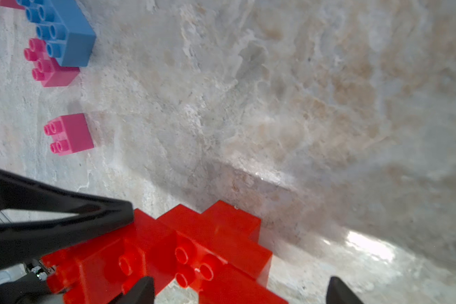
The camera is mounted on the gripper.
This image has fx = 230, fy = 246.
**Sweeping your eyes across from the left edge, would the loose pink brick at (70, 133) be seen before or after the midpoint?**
before

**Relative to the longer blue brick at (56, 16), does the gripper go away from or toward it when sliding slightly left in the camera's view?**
toward

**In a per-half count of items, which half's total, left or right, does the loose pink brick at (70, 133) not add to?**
right

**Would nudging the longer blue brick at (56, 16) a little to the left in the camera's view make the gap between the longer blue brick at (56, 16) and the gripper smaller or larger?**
larger

